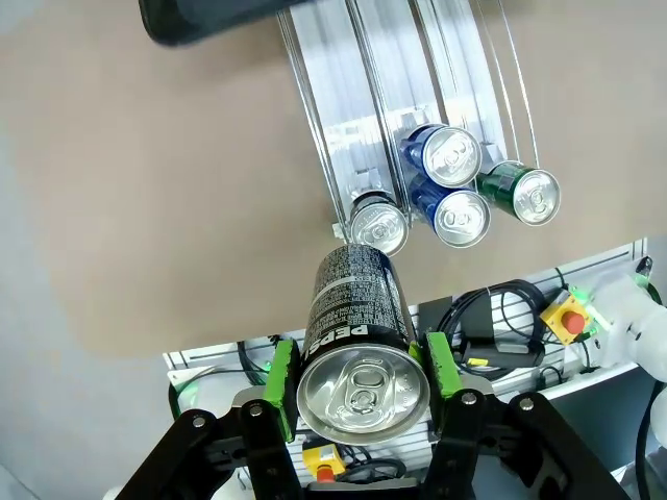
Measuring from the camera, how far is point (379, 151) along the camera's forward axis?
0.429 meters

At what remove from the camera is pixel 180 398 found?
0.717m

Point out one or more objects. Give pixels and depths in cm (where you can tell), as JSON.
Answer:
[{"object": "clear three-lane rack", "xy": [386, 94]}, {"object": "black Pepsi can", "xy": [360, 333], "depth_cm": 13.2}]

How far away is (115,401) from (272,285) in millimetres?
1878

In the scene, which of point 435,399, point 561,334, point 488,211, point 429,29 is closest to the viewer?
point 435,399

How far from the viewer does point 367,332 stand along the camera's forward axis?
0.132 meters

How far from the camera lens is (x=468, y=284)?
49.0cm

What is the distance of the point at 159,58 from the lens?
15.70 inches

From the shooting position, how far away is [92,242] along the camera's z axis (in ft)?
1.577

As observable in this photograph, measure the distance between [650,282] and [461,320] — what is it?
51.4cm

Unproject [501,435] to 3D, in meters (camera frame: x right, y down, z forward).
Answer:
(0.048, 0.052, 0.092)

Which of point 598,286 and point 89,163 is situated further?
point 598,286

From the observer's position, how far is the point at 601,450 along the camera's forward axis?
70.6 centimetres

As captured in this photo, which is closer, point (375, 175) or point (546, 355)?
point (375, 175)

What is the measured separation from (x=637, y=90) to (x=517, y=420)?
22.69 inches

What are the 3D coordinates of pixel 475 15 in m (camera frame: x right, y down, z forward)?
(0.175, -0.294, 0.374)

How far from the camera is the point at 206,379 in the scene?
0.694 m

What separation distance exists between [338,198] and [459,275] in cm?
19.1
